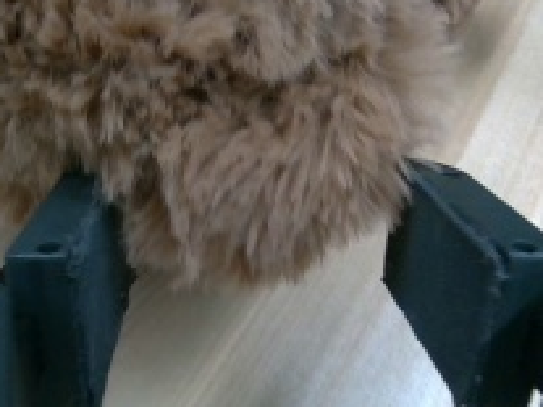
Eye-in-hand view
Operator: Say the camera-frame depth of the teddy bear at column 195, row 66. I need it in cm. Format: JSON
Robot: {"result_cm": 8.5}
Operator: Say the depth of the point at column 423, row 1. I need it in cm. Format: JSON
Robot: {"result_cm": 10.0}
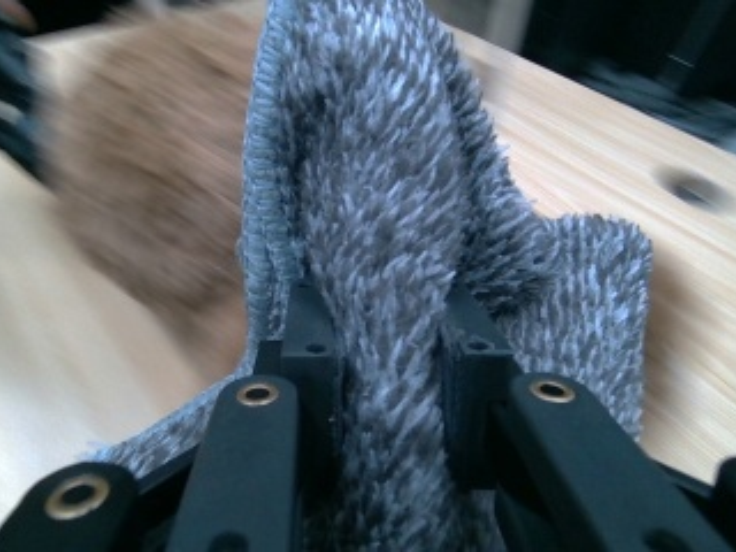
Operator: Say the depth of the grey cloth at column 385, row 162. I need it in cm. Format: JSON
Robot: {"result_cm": 9.5}
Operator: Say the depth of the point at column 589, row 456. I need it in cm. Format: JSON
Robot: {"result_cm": 5.9}
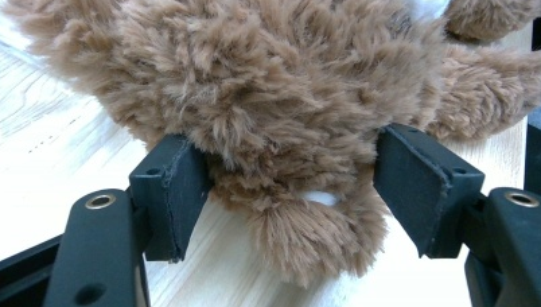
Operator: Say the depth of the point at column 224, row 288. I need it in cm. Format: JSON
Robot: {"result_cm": 12.7}
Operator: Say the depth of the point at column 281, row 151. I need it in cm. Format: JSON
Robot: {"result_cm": 9.4}
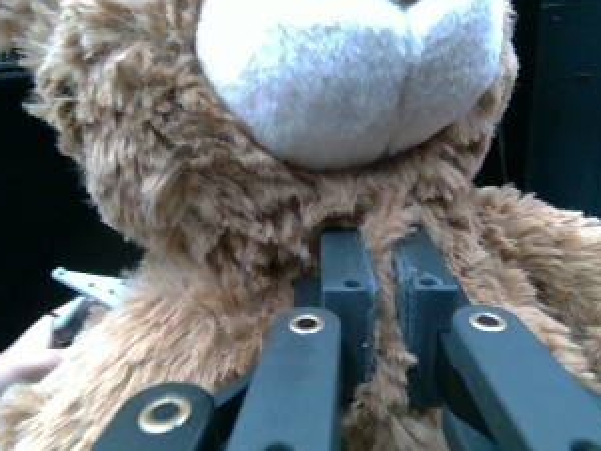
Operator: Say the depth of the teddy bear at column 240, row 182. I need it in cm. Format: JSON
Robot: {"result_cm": 11.4}
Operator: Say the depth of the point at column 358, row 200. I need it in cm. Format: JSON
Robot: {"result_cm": 11.9}
